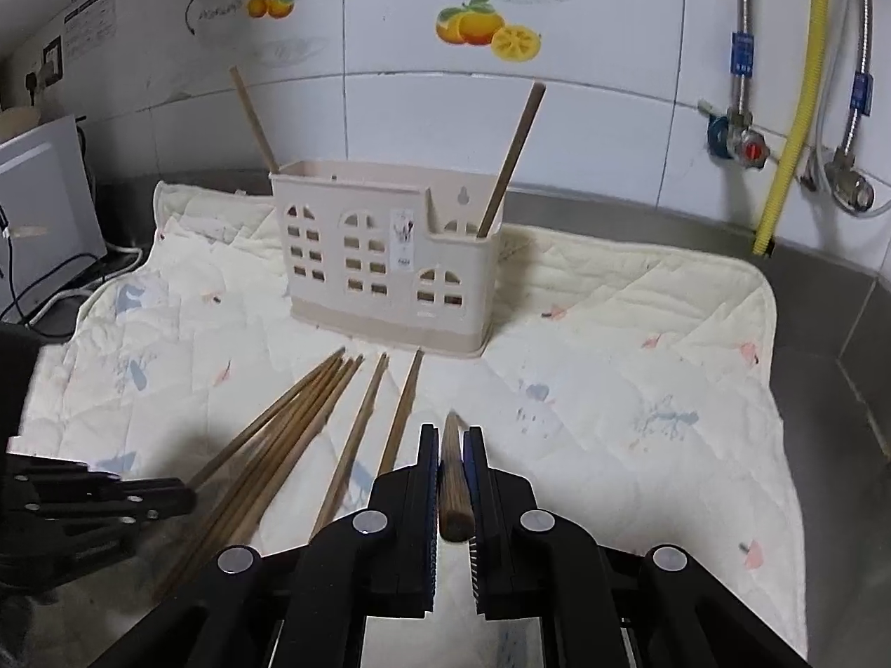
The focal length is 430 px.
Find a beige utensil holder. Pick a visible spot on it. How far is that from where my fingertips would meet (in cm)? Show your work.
Where the fingertips would meet: pixel (448, 450), depth ~ 12.9 cm
Beige utensil holder: pixel (385, 257), depth ~ 33.2 cm
Ahead = object depth - fingertip depth = 33.2 - 12.9 = 20.3 cm
Right of the fingertips ~ -4.7 cm
Down from the fingertips ~ -9.4 cm
Distance = sqrt(ahead**2 + right**2 + down**2) = sqrt(20.3**2 + (-4.7)**2 + (-9.4)**2) = 22.9 cm
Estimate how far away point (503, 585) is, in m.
0.068
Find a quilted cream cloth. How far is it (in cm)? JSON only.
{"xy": [619, 384], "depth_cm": 34.1}
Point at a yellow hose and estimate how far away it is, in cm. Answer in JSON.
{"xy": [775, 206], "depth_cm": 32.9}
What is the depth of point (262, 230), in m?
0.460
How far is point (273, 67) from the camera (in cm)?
39.6
